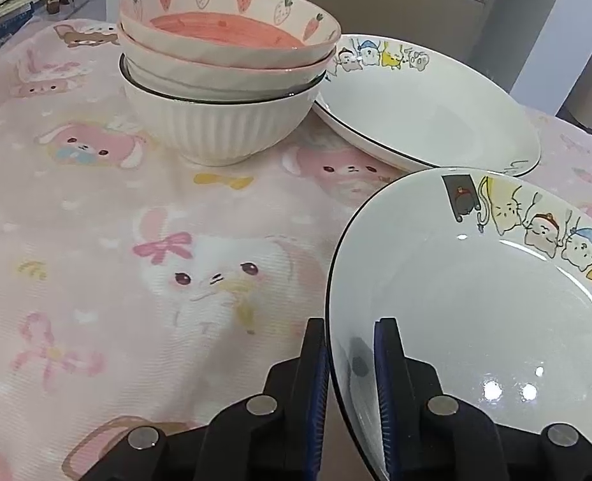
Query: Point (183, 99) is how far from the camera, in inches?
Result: 6.4
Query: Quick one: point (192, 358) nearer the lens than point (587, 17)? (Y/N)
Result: Y
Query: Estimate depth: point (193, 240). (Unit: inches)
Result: 7.5
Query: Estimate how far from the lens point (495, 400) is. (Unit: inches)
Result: 5.6
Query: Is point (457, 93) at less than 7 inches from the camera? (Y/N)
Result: N
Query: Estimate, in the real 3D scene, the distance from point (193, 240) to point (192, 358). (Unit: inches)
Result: 2.4
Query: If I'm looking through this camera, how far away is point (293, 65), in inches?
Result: 6.4
